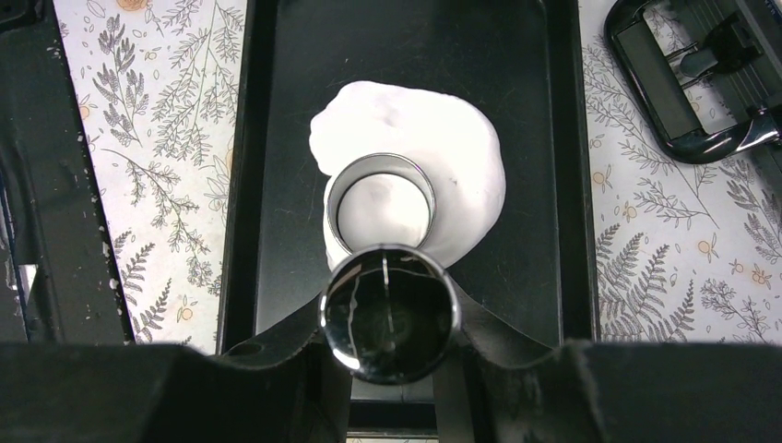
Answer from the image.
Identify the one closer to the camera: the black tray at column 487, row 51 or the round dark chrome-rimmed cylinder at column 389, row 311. The round dark chrome-rimmed cylinder.
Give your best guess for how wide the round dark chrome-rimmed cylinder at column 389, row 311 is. 28 mm.
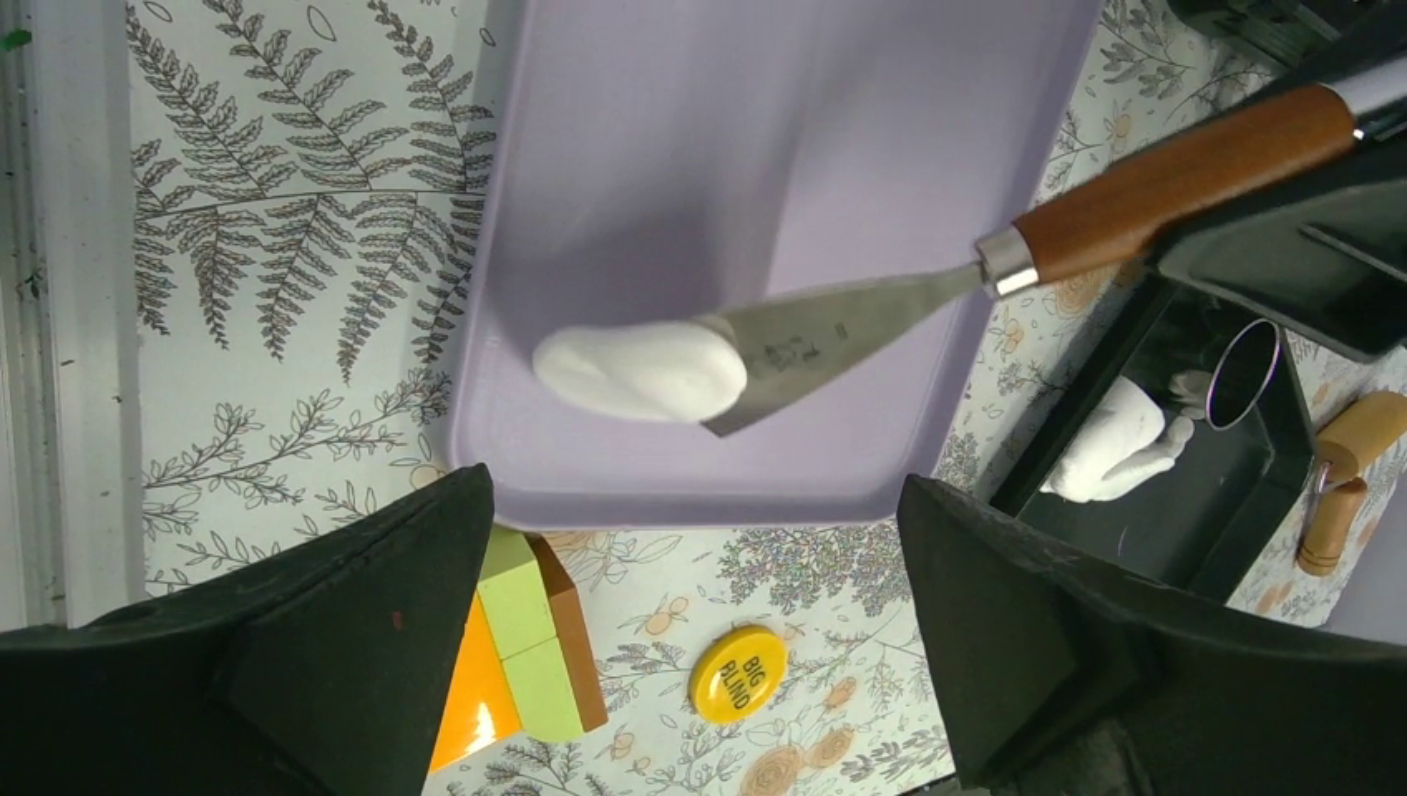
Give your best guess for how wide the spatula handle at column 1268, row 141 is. 20 mm.
